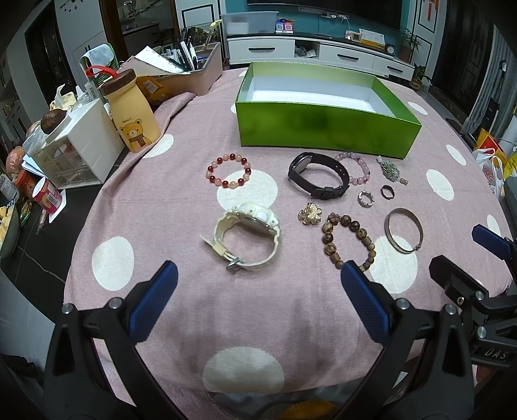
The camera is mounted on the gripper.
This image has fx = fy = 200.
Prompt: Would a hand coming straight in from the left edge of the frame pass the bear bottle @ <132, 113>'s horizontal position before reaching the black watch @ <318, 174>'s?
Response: yes

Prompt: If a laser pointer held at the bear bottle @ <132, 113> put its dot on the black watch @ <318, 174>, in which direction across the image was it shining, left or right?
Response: right

